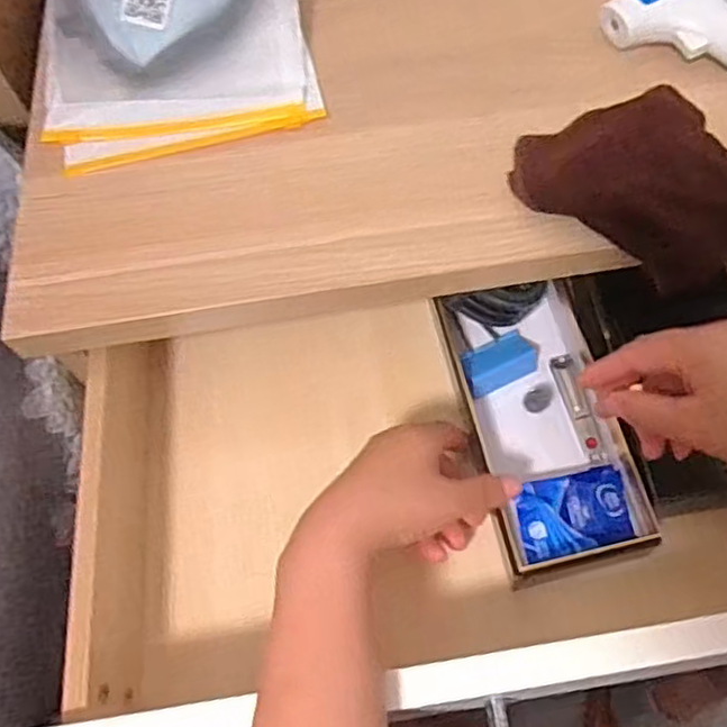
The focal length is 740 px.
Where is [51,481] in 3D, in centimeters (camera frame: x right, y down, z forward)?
(-20.7, 7.9, 51.0)

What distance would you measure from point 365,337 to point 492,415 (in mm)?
111

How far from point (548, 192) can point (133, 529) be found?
331 mm

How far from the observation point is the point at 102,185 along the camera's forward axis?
495 mm

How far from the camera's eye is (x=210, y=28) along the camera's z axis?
509 mm

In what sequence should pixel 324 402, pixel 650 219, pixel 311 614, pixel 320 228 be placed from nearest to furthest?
pixel 311 614 → pixel 650 219 → pixel 320 228 → pixel 324 402

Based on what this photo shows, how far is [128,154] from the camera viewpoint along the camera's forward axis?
50.5cm

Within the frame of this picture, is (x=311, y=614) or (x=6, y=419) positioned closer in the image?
(x=311, y=614)

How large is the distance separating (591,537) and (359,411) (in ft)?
0.610

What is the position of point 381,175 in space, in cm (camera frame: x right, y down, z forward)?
(1.2, -12.3, 48.1)

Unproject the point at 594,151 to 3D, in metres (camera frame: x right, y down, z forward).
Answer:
(0.138, -0.126, 0.427)

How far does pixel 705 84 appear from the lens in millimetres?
474

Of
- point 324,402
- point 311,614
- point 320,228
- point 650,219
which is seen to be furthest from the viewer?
point 324,402

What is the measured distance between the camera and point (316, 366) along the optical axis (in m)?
0.546

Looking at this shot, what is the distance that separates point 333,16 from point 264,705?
18.03 inches

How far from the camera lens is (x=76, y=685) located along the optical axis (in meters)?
0.400

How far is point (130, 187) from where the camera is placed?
495 millimetres

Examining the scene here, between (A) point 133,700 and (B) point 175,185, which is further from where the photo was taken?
(B) point 175,185

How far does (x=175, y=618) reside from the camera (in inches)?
18.53

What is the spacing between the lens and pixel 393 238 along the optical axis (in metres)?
0.462

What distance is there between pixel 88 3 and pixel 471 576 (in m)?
0.453

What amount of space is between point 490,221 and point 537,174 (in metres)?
0.040
